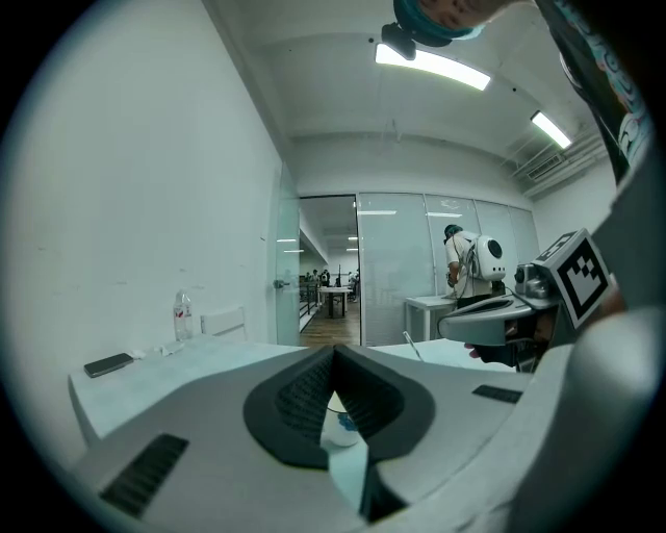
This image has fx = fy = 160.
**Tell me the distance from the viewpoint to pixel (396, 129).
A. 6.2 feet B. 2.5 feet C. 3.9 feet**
A. 6.2 feet

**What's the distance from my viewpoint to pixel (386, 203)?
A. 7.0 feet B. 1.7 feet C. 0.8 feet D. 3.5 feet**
A. 7.0 feet

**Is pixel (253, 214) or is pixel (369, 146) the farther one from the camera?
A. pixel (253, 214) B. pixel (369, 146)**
B. pixel (369, 146)

